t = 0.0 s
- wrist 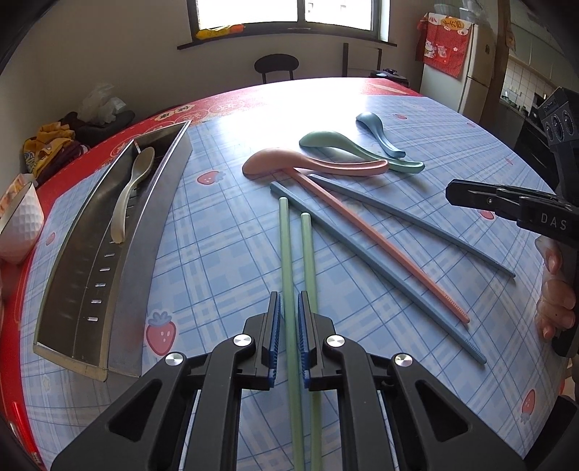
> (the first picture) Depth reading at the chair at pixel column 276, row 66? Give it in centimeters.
94.9 cm.
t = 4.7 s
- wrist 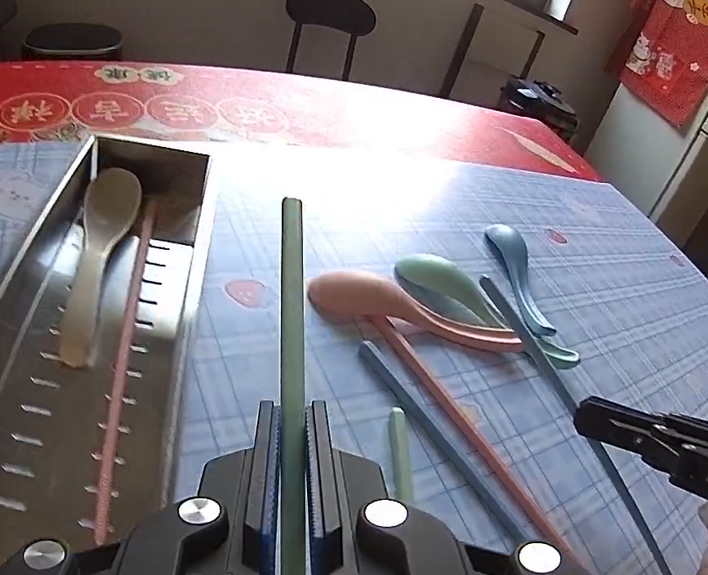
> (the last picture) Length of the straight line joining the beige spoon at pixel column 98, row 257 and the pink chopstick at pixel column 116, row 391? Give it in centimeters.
7.7 cm.
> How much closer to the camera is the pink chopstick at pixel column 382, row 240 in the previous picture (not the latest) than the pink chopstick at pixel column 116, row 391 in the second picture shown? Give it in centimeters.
5.7 cm.
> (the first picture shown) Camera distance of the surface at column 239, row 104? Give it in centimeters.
37.9 cm.
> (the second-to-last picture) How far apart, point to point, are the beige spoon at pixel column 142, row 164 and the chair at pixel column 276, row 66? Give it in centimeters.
112.9 cm.
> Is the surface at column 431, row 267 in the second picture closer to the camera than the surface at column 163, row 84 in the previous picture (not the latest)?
Yes.
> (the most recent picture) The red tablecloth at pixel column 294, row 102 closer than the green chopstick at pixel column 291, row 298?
No.
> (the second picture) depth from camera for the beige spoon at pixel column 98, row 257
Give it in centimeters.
24.1 cm.
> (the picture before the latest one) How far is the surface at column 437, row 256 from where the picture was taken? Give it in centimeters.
14.6 cm.
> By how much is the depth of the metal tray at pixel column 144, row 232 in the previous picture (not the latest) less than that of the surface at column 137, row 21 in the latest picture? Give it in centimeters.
90.2 cm.
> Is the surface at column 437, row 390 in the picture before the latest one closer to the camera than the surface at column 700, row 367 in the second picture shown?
Yes.
